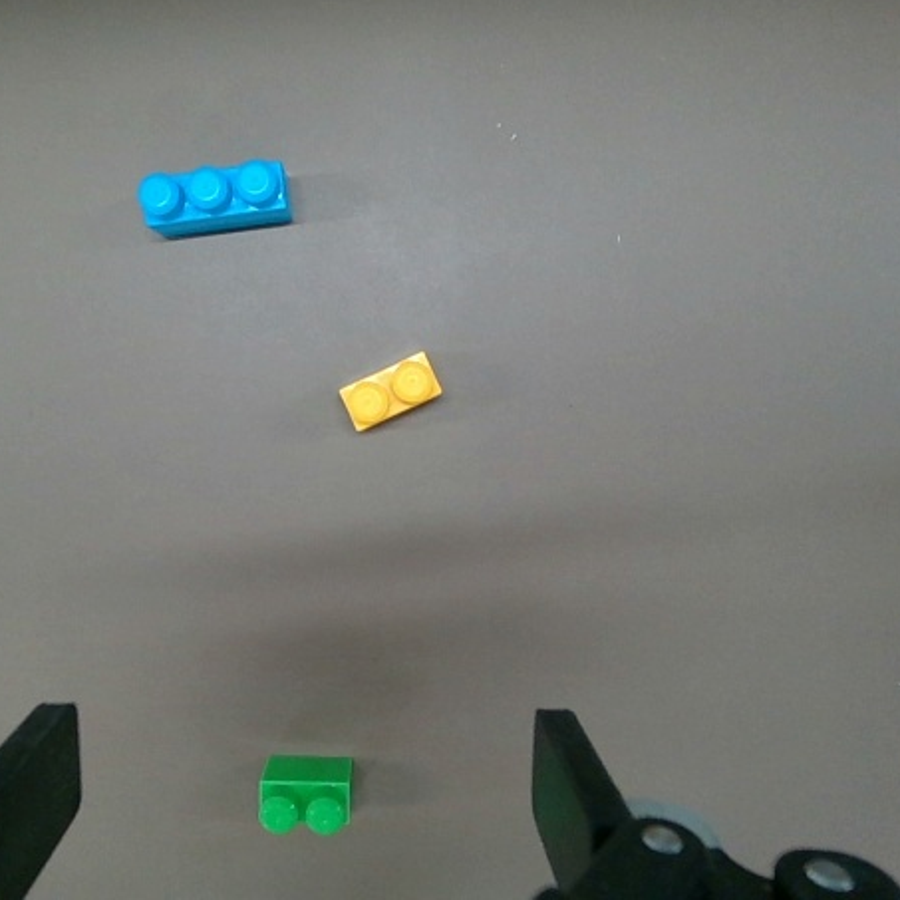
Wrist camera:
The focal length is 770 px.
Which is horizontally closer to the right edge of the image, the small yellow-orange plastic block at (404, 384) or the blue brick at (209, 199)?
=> the small yellow-orange plastic block
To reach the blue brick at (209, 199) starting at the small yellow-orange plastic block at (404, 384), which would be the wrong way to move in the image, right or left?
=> right
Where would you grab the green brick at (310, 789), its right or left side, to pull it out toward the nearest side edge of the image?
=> left
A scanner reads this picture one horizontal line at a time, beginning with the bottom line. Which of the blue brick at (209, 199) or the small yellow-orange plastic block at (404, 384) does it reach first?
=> the small yellow-orange plastic block
